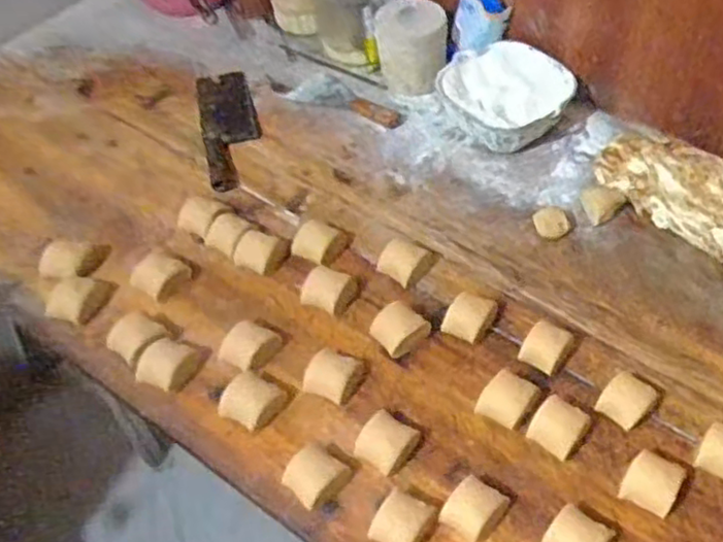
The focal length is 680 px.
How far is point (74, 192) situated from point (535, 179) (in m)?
0.65

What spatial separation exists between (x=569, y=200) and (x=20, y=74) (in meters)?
0.88

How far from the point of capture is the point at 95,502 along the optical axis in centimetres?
140.3

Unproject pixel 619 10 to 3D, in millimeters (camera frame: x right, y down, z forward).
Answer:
(365, -368, 948)

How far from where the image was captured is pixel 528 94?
101.8 centimetres

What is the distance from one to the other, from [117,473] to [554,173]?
1046mm

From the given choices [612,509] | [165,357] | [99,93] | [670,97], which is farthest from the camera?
[99,93]

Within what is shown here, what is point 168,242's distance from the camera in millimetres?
940

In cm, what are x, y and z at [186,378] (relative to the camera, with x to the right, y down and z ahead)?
(-19.8, 12.5, 81.4)

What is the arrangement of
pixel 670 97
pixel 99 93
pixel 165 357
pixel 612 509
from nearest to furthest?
pixel 612 509 < pixel 165 357 < pixel 670 97 < pixel 99 93

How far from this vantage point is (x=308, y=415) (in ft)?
2.57

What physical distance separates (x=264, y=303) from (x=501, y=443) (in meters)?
0.34

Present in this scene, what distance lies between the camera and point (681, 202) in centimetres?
88.6

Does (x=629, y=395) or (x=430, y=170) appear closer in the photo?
(x=629, y=395)

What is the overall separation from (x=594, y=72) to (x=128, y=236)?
2.329 ft

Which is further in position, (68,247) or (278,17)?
(278,17)

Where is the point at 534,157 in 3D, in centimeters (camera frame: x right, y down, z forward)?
(26.3, -17.2, 101.9)

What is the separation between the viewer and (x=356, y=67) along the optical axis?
1.16m

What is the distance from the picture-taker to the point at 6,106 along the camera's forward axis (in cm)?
113.7

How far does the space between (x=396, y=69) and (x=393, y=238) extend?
31.4 cm

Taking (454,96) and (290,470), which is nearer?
(290,470)

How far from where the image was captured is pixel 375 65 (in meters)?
1.13

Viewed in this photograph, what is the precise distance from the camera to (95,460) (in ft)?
4.69
